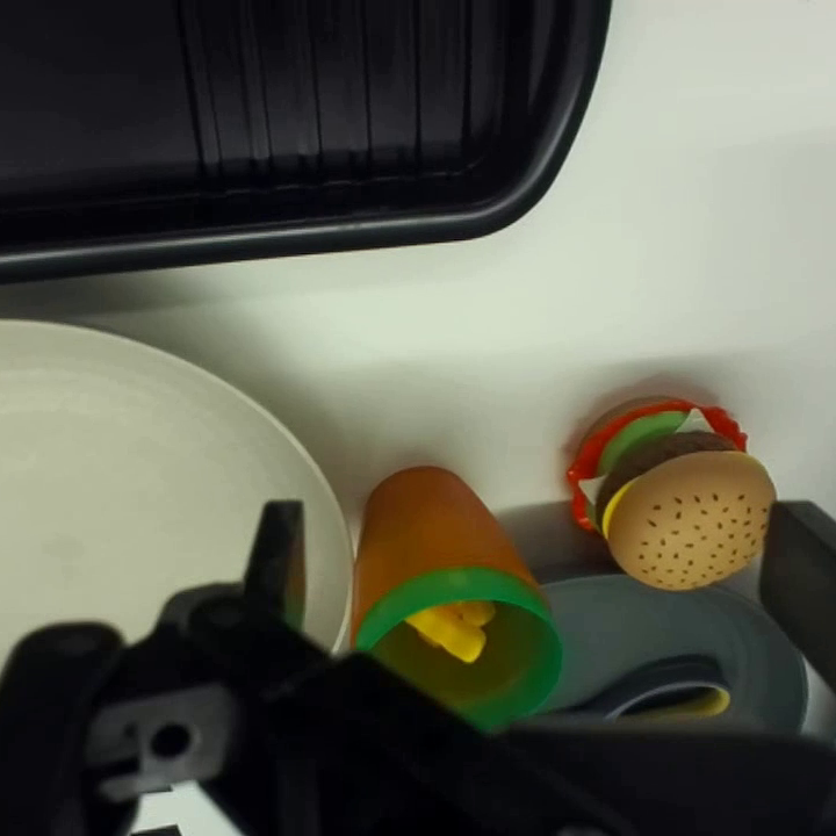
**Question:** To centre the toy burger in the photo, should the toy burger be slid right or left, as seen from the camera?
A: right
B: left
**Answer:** B

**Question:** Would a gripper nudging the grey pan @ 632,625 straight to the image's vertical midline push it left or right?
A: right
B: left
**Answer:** B

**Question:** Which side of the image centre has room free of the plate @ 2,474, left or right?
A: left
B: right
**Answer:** B

